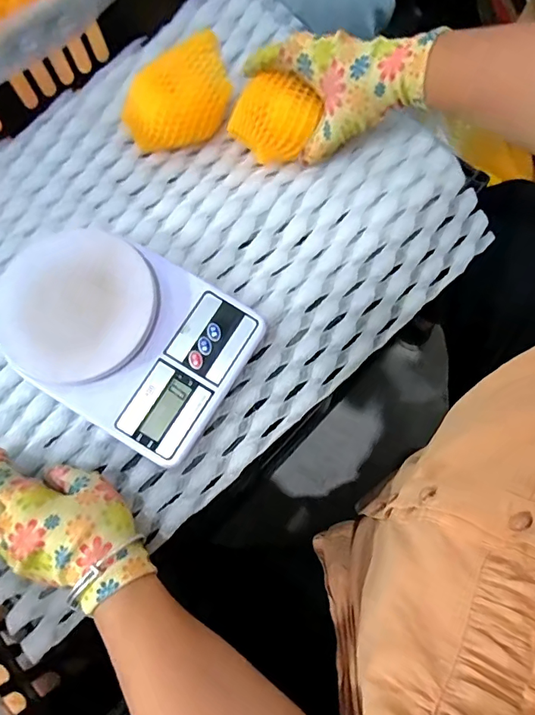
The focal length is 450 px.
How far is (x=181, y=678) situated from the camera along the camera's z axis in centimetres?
26.0

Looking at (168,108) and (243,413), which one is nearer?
(243,413)

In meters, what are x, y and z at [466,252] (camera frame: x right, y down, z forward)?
(0.191, -0.099, 0.444)

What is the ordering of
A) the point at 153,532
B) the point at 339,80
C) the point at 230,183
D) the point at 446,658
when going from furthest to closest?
the point at 230,183
the point at 339,80
the point at 153,532
the point at 446,658

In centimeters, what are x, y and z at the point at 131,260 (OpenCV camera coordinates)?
(-11.6, -8.1, 39.6)

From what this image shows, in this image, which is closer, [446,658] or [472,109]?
[446,658]

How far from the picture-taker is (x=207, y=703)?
25.3 cm

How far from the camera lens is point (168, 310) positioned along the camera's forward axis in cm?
38.9

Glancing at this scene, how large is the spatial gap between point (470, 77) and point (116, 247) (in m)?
0.31

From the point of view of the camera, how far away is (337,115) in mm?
416

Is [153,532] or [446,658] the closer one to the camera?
[446,658]

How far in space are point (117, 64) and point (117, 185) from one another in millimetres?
158

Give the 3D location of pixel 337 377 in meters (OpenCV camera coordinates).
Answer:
(0.062, 0.019, 0.403)

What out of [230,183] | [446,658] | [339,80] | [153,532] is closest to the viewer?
[446,658]

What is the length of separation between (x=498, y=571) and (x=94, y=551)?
254 millimetres

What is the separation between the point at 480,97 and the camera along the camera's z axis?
0.36 meters

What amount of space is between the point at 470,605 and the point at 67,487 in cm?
28.3

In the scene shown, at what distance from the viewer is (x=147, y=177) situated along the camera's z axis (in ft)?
1.57

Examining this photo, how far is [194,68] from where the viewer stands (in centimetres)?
44.1

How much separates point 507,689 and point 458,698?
20mm

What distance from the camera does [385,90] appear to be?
0.40 meters

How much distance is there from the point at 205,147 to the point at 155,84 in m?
0.07

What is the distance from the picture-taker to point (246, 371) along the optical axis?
0.40 metres
